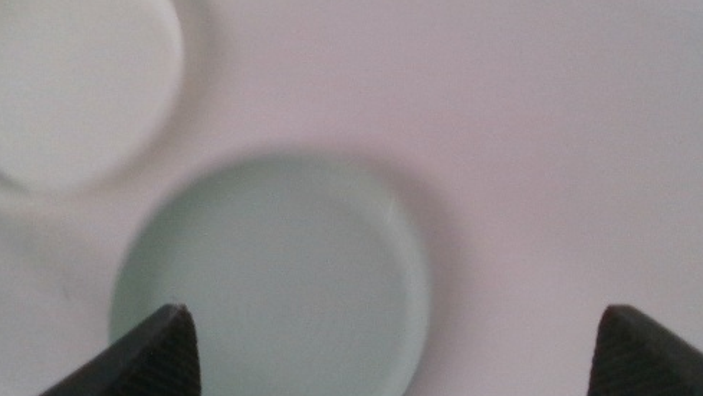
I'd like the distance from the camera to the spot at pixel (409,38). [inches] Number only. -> 19.7
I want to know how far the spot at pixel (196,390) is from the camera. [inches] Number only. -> 4.7
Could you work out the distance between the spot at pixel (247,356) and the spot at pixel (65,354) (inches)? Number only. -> 4.6
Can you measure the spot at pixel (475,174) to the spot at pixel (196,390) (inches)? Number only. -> 13.8
